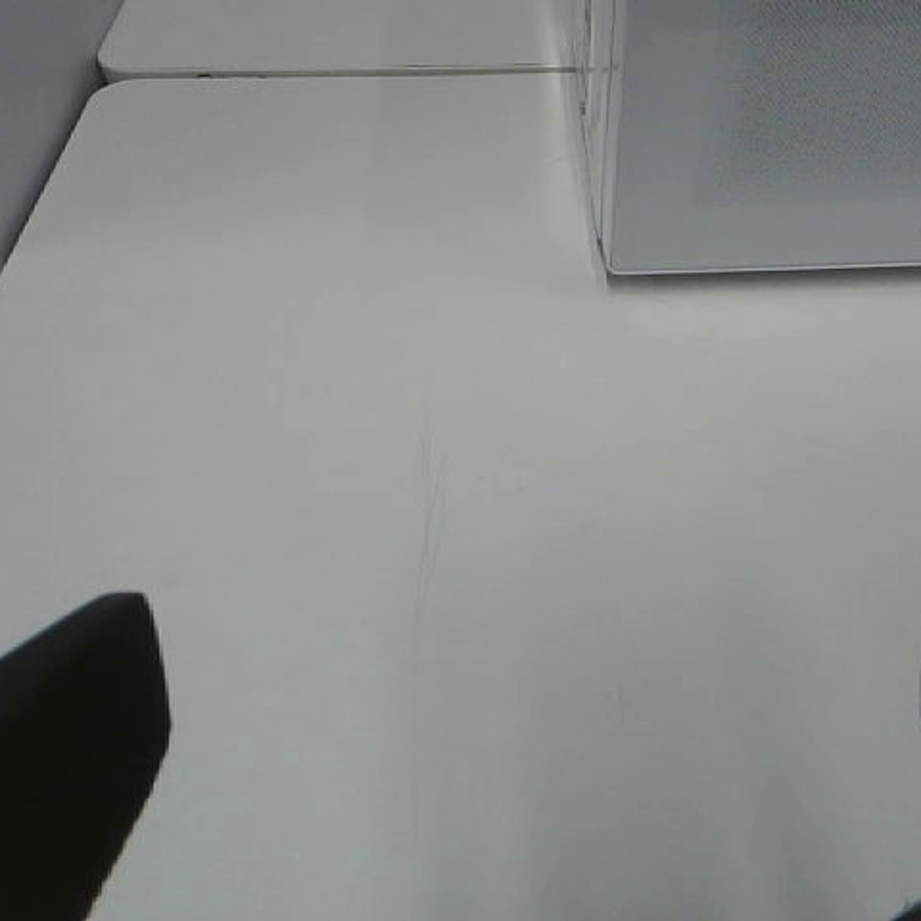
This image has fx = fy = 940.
Tell me whether the hand should shift up or down, as the wrist camera sees it, to point at the microwave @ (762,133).
Up
Along the gripper's forward direction, how far do the fingertips have left to the microwave? Give it in centimetres. Roughly is fine.
Approx. 40 cm
sideways move needed to align with the microwave? Give it in centimetres. Roughly is fine.
11 cm right
